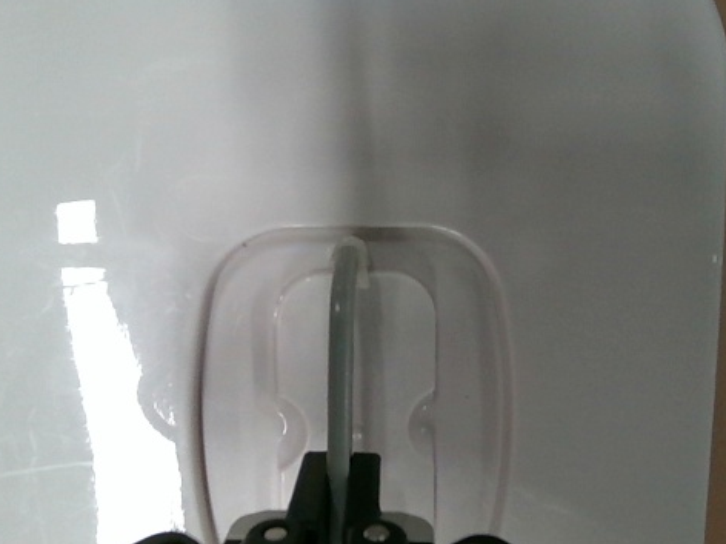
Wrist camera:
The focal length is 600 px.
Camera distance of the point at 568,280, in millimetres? Close to 231 mm.
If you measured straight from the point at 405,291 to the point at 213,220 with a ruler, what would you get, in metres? ~0.076 m
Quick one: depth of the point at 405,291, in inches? The camera is 8.9 in from the point at 405,291.
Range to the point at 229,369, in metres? 0.223 m, roughly.
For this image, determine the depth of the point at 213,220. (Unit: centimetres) 22.1 cm from the camera.
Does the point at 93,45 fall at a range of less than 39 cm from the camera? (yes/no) yes
